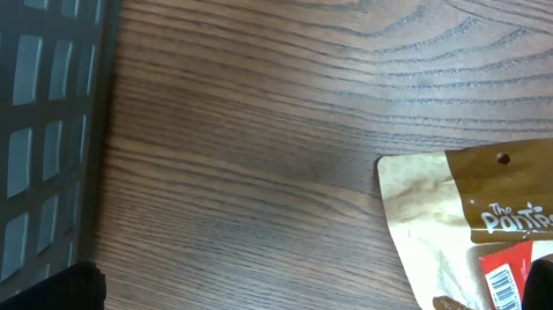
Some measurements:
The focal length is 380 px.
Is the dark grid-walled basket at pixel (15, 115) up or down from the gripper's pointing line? up
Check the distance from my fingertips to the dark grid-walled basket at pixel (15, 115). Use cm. 12.8 cm
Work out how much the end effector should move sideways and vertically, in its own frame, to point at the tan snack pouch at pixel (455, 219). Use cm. right: 9.1 cm, then down: 6.4 cm
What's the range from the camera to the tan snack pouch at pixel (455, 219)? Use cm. 22.5 cm
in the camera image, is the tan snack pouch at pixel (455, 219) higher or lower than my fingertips higher
